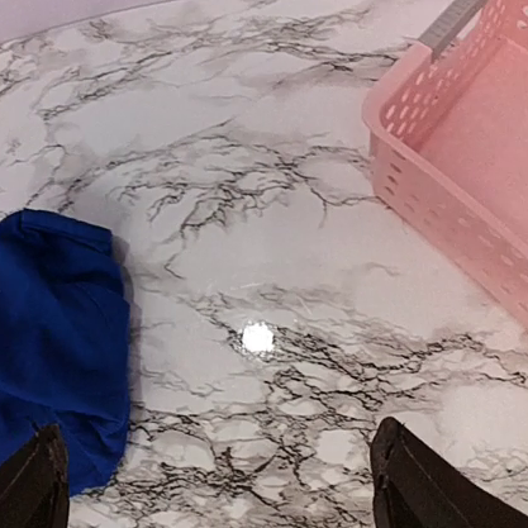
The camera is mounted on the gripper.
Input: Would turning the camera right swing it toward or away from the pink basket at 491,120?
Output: toward
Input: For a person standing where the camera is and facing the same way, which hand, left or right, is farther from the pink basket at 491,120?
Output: left
